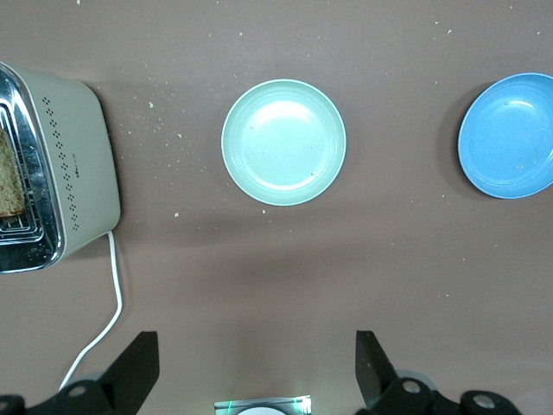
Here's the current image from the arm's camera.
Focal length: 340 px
Q: Distance of the surface at (105, 248) from the lens? No need to be exact.
A: 59 cm.
Q: Can you tell how far the surface at (94, 274) is from the camera? No need to be exact.
A: Around 60 cm.
Q: How far is the surface at (510, 124) from where the picture was taken? No need to be exact.
A: About 54 cm from the camera.
Q: Estimate the distance that separates the surface at (110, 134) and the surface at (94, 274). No need to be exact.
A: I get 25 cm.
Q: depth from camera for the surface at (110, 134)
No need to be exact.
A: Roughly 55 cm.
Q: Guess how far the surface at (245, 56) is from the lens. No need to be exact.
A: That's 52 cm.
